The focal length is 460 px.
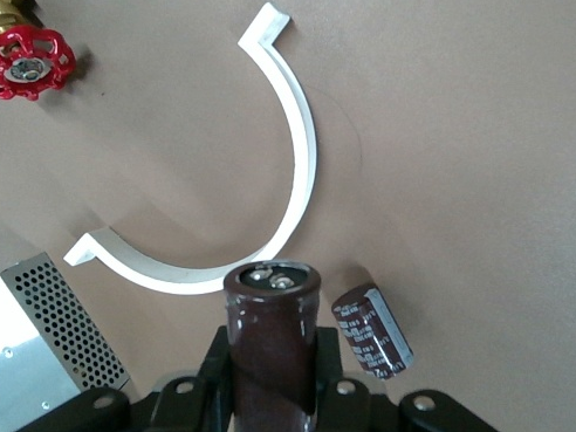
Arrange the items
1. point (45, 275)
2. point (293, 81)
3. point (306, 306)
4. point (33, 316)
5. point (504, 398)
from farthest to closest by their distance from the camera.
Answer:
1. point (45, 275)
2. point (33, 316)
3. point (504, 398)
4. point (293, 81)
5. point (306, 306)

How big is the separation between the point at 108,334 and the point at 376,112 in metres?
0.238

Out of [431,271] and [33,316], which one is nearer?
[431,271]

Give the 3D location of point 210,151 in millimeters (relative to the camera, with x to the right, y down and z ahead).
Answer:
(-46, -39, 271)

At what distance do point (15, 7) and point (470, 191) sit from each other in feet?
0.912

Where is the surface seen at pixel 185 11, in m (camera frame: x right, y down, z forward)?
(-0.058, -0.116, 0.252)

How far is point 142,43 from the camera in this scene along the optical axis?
26.3cm

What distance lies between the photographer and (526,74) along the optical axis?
0.722ft

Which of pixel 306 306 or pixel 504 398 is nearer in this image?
pixel 306 306

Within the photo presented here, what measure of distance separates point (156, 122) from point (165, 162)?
0.97 inches

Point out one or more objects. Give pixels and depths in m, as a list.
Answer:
- upright capacitor (269, 320): 0.130 m

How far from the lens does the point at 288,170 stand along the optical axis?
263mm

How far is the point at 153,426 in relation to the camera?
10.1cm

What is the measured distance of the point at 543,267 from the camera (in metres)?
0.243

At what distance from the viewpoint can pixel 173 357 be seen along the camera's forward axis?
0.317m

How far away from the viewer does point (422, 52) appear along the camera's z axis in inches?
9.01

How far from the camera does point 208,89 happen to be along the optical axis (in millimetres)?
261

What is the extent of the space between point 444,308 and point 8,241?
29.6 centimetres
